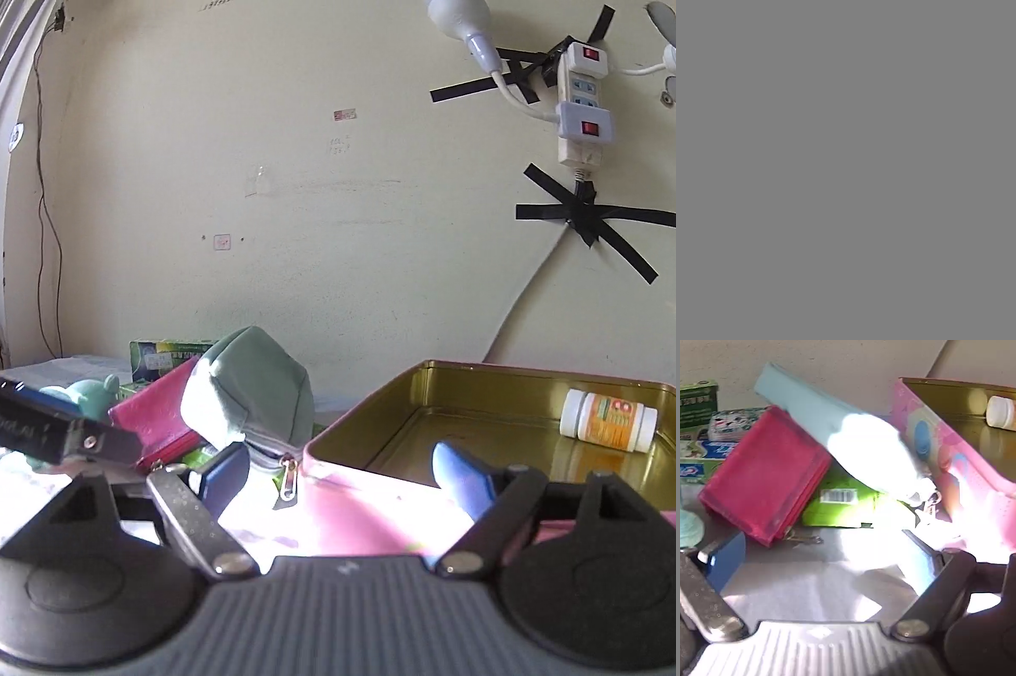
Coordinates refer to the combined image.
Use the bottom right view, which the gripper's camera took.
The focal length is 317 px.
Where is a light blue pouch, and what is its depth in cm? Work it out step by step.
Location: (840, 429)
Endpoints: (829, 452), (864, 411)
Apparent size = √((864 - 829)² + (452 - 411)²) = 54 px
Real size ≈ 3.7 cm
Distance from the camera = focal length × real size / apparent size = 317 × 3.7 / 54 = 21.7 cm
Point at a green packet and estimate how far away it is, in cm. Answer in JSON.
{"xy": [844, 502], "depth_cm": 26.6}
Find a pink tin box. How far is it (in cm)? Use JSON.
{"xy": [975, 484], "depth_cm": 23.7}
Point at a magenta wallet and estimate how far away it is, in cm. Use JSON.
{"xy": [767, 476], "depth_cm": 23.3}
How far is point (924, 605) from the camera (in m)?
0.067
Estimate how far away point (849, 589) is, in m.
0.212
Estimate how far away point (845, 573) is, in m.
0.225
